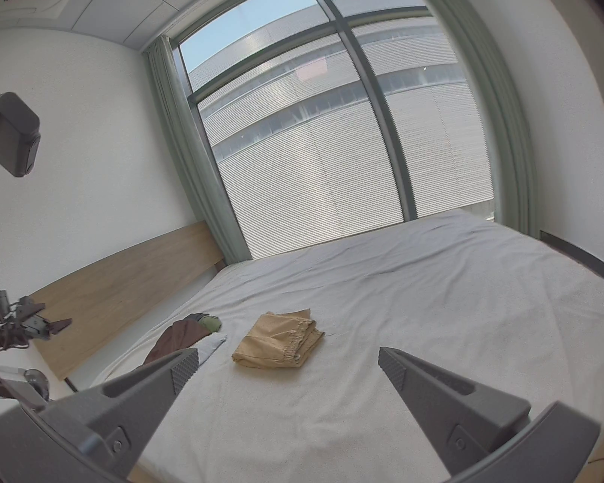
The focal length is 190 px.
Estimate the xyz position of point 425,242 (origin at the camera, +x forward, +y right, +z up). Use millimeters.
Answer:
(887, 618, 1)

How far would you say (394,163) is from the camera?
1305 millimetres

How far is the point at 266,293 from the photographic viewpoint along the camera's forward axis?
3.045ft

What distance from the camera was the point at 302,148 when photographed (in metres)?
1.452

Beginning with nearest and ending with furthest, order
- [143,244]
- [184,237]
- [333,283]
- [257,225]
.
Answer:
[333,283] → [143,244] → [184,237] → [257,225]

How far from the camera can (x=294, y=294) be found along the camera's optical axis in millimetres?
831

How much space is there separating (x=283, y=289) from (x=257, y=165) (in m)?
1.111

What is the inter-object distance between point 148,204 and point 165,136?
75.8 cm

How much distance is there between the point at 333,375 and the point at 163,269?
4.017 feet

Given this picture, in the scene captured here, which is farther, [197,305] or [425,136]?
[425,136]

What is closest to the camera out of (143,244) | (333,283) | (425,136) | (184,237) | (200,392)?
(200,392)

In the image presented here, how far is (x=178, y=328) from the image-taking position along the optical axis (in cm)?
68.4

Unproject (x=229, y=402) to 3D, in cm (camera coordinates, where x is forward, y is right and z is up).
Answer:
(37.4, -17.8, -40.5)

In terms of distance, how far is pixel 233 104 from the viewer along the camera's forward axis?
4.741 ft

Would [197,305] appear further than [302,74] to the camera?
No

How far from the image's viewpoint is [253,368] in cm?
48.3

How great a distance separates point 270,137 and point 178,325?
1462 mm

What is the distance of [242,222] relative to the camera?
171.0cm

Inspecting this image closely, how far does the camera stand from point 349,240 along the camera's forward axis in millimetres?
1319

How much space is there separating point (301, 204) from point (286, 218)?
16.6cm

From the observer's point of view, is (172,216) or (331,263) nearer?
(331,263)

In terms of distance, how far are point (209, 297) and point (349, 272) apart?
0.823 meters

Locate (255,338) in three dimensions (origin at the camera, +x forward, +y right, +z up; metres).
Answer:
(0.526, -0.136, -0.287)
